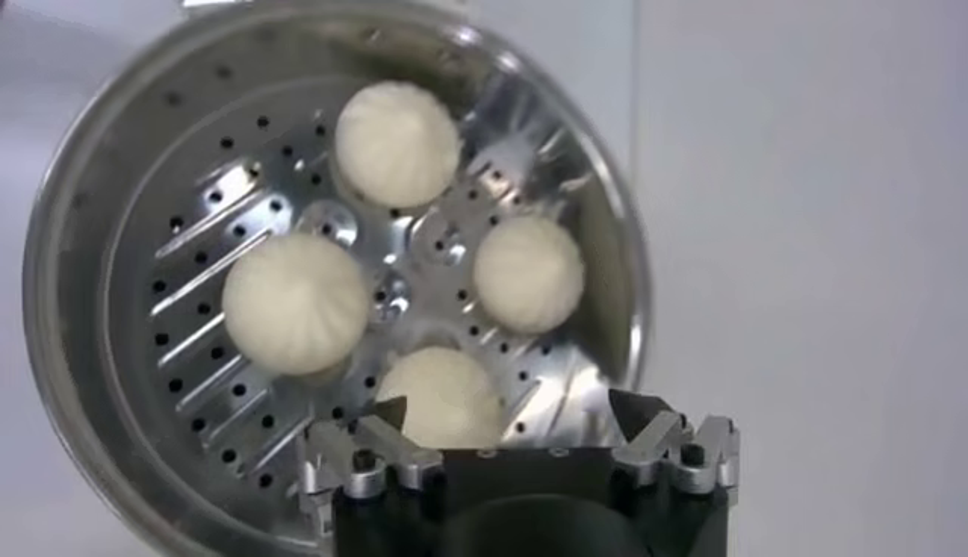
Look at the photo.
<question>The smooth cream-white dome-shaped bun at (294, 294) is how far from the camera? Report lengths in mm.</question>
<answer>239 millimeters</answer>
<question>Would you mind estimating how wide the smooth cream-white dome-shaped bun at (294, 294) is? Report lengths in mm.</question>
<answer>70 millimeters</answer>
